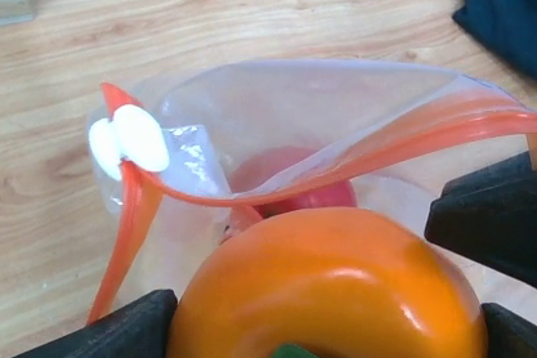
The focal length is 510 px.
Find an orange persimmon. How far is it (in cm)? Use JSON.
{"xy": [327, 352], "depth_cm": 11.4}
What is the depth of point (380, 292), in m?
0.110
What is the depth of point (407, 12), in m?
0.429
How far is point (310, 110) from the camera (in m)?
0.367
